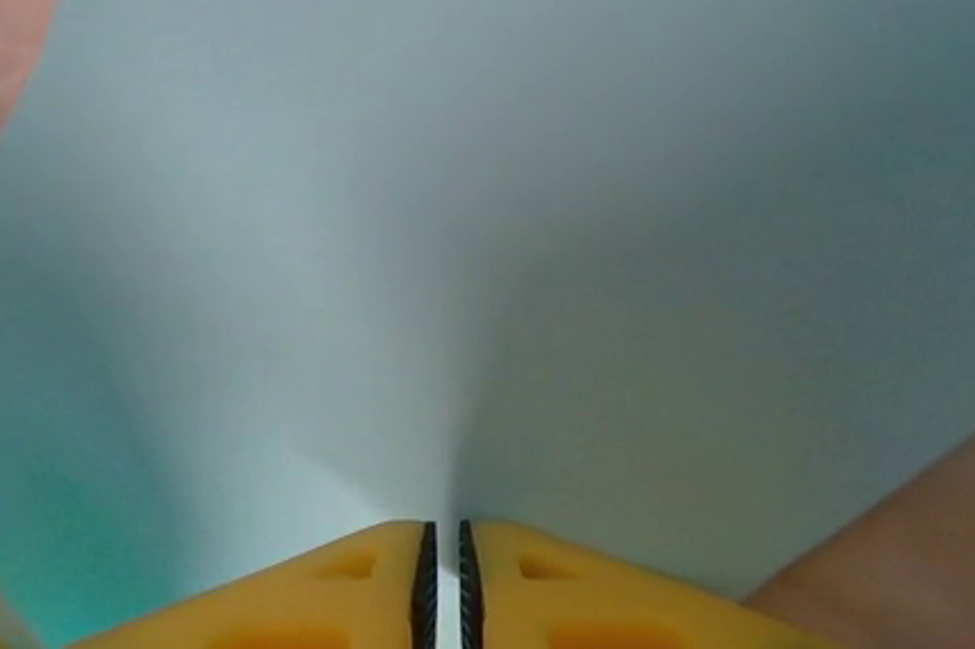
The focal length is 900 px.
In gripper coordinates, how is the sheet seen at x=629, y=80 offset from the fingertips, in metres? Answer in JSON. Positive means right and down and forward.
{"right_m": 0.015, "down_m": -0.051, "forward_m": 0.002}
